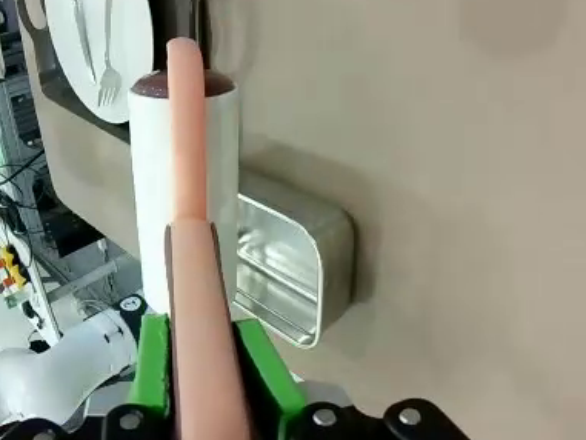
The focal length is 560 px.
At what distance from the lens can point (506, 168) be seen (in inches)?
13.36

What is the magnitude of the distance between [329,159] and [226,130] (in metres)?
0.254

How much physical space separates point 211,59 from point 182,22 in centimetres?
5.0

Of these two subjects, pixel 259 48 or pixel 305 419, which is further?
pixel 259 48

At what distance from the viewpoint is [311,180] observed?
0.473 m

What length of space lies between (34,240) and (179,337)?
2099mm

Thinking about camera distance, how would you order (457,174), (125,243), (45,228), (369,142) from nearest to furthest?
(457,174)
(369,142)
(125,243)
(45,228)

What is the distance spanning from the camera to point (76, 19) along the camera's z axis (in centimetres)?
62.5

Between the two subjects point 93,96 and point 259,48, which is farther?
point 93,96

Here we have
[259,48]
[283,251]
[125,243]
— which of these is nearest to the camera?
[259,48]

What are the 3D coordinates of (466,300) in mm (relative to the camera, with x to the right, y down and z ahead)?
(131, 60, 404)

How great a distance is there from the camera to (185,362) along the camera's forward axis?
0.125 m

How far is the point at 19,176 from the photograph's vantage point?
181.6 cm

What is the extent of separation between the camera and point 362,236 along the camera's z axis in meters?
0.456

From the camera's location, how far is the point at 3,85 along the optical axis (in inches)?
64.63

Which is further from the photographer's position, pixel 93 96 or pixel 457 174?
pixel 93 96

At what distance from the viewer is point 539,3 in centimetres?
28.0

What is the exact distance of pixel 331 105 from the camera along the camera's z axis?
0.423 metres

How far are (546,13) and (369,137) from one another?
0.167m

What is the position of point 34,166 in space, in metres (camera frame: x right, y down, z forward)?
(-0.927, -0.191, 1.854)

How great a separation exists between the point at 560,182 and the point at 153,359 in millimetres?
280

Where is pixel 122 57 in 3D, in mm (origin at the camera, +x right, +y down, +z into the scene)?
(-185, -179, 574)

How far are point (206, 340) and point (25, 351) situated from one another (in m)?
0.872
